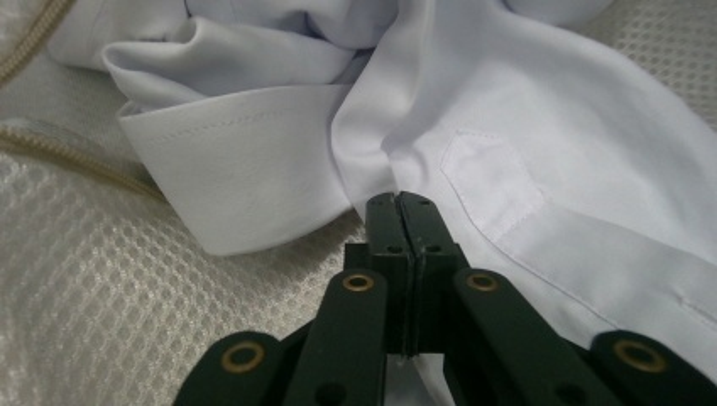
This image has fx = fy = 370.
The white shirt at [525, 144] is at a depth of 14.1cm.
Seen from the camera, the point at [371, 224] lies at a depth of 9.0cm.
Depth-wise, of the point at [489, 148] and the point at [330, 330], the nearer is the point at [330, 330].
